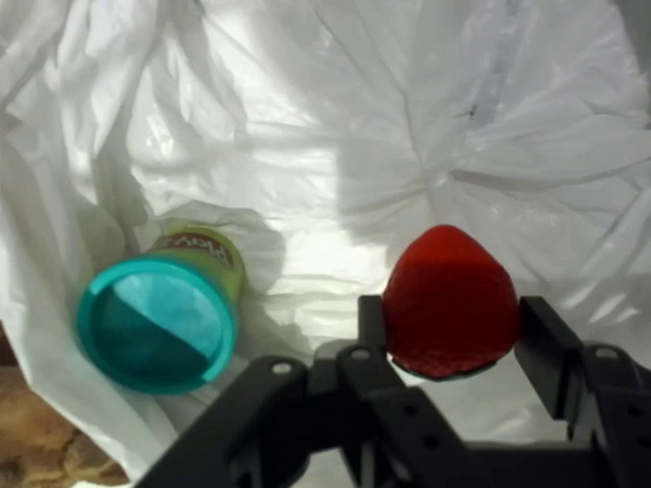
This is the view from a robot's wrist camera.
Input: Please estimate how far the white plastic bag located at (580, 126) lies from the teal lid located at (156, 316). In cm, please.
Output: About 16.4 centimeters.
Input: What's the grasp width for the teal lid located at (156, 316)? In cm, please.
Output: About 4.9 centimeters.
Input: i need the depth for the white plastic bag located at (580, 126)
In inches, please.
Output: About 7.5 inches.
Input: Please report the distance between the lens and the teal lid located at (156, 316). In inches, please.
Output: About 6.8 inches.
